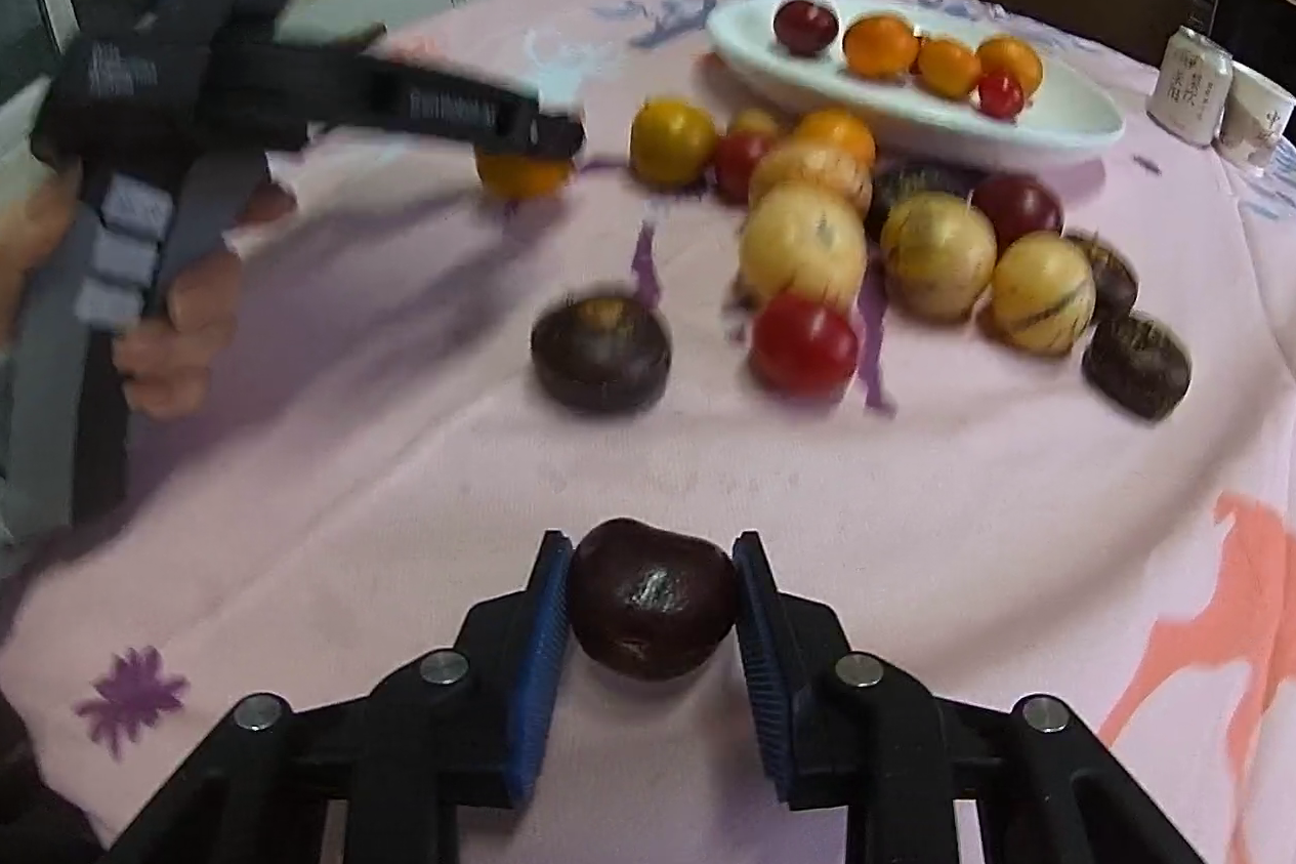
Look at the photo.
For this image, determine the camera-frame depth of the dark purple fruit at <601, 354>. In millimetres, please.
Depth: 168 mm.

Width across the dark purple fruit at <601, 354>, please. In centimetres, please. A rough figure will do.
4 cm, roughly.

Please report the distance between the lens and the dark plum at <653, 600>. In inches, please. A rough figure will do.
I'd say 4 in.

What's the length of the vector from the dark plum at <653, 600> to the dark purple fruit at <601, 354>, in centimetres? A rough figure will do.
I get 8 cm.

